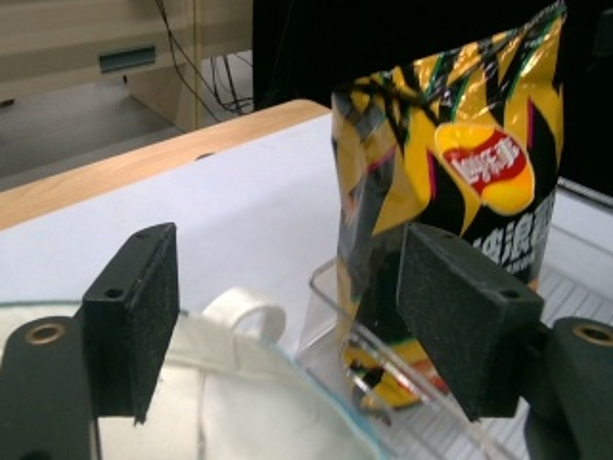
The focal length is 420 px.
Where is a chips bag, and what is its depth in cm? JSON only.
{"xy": [449, 127], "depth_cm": 19.5}
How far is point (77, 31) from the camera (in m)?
1.282
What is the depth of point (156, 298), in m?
0.083
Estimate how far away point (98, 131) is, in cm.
179.0
